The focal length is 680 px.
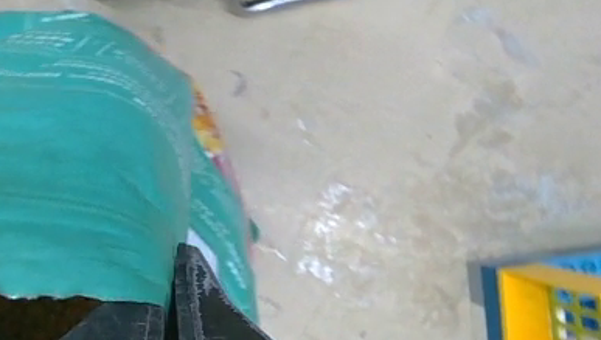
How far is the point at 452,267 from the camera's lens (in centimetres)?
54.8

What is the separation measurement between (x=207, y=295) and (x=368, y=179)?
424 millimetres

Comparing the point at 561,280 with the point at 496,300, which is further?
the point at 496,300

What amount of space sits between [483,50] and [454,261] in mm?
165

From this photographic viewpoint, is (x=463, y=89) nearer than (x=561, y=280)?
No

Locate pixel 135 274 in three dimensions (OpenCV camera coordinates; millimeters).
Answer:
(-28, 18, 113)

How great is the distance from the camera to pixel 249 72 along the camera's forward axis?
1.667 feet

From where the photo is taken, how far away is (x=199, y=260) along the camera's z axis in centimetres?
13.8

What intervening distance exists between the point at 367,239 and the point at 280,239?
2.66 inches

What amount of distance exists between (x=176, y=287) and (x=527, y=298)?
17.17 inches

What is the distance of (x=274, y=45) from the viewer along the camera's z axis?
0.513m

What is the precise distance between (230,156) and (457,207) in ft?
0.595

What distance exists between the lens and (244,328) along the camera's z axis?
10.0 centimetres

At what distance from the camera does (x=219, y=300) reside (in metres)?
0.112

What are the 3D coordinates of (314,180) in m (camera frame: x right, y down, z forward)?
(0.008, 0.008, 0.521)

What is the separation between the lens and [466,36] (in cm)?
55.2

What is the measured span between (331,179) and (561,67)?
205mm

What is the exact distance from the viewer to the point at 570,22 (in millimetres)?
574

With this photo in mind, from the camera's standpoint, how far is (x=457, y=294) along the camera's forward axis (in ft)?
1.802

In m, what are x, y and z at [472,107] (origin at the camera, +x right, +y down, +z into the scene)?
(0.130, -0.048, 0.553)
